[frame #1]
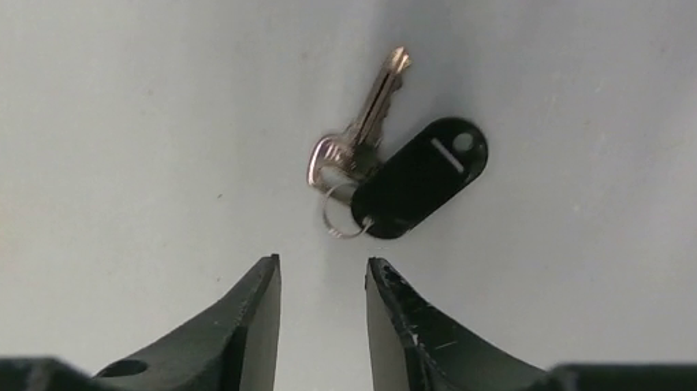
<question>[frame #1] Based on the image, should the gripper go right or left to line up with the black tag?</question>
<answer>right</answer>
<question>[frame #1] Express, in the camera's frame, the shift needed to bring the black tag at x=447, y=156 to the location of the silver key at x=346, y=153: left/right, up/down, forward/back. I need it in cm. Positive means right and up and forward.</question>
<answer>(-3.1, 0.2, 1.1)</answer>
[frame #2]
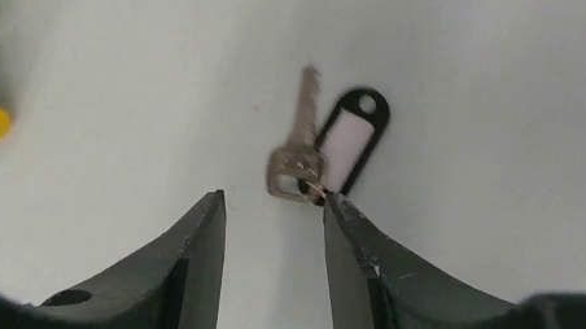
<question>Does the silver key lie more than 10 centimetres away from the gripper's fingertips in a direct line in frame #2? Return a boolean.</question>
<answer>False</answer>
